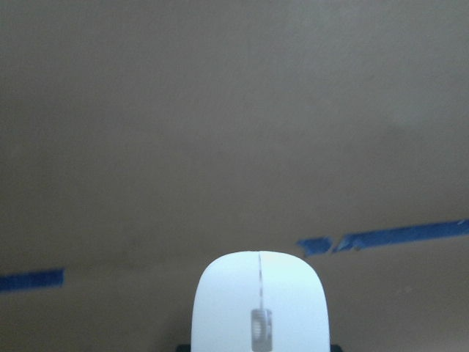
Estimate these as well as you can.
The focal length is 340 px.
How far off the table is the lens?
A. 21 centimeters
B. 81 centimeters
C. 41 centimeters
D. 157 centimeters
A. 21 centimeters
